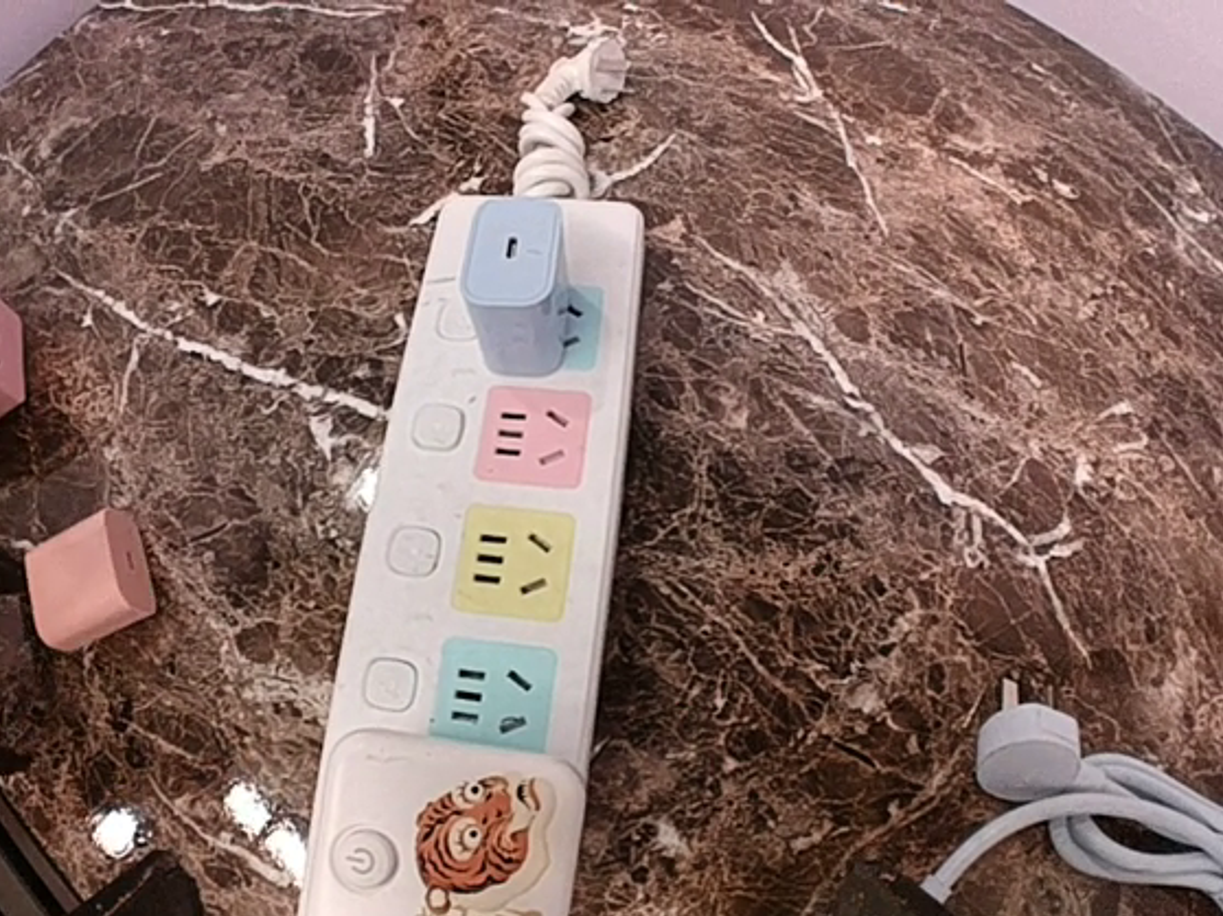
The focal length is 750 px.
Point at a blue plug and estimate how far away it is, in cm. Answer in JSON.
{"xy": [513, 268], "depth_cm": 21.0}
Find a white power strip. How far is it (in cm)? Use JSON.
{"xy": [459, 623], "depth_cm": 22.2}
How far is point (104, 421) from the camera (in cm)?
29.6
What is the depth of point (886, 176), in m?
0.296
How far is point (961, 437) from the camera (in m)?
0.254
